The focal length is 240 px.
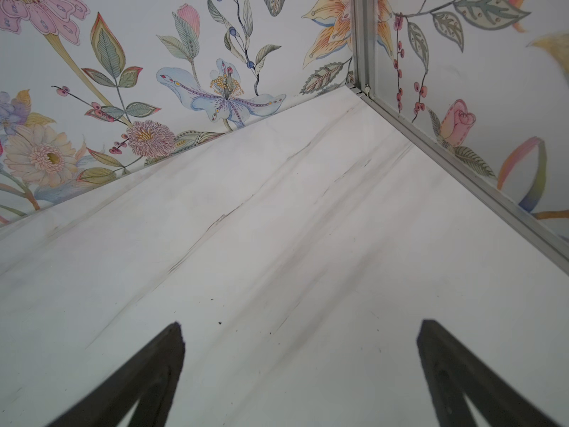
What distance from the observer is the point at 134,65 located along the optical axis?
42.3 cm

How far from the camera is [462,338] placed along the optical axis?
184mm

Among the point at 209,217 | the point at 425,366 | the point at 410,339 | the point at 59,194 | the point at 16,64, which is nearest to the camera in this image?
the point at 425,366

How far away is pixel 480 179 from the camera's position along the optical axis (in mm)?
319

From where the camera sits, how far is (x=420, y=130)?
41.3 cm

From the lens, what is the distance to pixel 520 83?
9.17 inches

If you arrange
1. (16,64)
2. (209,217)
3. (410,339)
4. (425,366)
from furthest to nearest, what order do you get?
1. (16,64)
2. (209,217)
3. (410,339)
4. (425,366)

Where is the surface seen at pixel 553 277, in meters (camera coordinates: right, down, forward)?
(0.226, 0.050, 0.188)

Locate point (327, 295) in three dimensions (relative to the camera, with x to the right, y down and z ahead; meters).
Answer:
(0.043, 0.074, 0.236)

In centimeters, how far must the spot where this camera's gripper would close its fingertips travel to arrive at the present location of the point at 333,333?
13.0

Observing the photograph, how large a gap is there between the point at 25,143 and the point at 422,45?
0.707 m

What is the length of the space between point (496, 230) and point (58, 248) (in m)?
0.610

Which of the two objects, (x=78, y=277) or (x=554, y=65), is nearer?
(x=554, y=65)

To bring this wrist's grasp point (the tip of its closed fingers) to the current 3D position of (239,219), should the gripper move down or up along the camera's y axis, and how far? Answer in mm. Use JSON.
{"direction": "up", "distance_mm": 41}

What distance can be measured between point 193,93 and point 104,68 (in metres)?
0.140

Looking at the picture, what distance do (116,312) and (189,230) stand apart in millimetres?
119

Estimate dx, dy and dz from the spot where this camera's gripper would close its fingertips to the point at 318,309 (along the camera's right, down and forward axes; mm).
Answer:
(26, 37, 133)

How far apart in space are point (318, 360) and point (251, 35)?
488 millimetres

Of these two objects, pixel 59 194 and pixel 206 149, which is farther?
pixel 59 194

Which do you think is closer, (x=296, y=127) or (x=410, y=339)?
(x=410, y=339)

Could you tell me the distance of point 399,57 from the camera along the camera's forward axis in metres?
0.404

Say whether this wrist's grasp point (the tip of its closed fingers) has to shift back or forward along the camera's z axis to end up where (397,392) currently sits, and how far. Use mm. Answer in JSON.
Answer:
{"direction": "forward", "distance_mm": 81}

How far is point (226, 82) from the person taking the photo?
0.475 metres

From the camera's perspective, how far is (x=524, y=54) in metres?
0.221

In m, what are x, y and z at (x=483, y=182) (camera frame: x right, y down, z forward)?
(0.278, -0.040, 0.314)

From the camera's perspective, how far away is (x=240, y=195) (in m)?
0.368

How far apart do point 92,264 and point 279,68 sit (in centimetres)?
44.9
